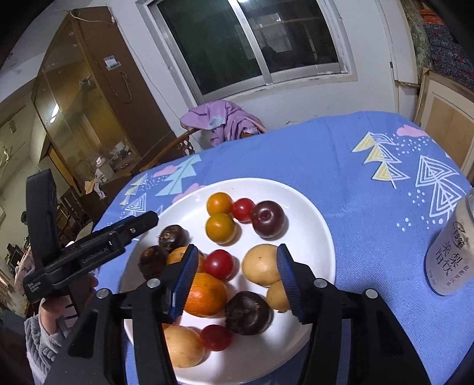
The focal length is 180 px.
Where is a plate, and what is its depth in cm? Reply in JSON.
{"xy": [313, 213], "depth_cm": 17.1}
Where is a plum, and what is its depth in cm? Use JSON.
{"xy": [267, 219], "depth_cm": 18.4}
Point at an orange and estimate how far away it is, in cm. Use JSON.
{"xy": [204, 295], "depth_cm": 13.6}
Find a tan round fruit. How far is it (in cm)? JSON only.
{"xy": [260, 268], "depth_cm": 15.1}
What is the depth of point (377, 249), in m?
0.14
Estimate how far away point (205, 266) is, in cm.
17.8
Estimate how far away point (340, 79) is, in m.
0.81
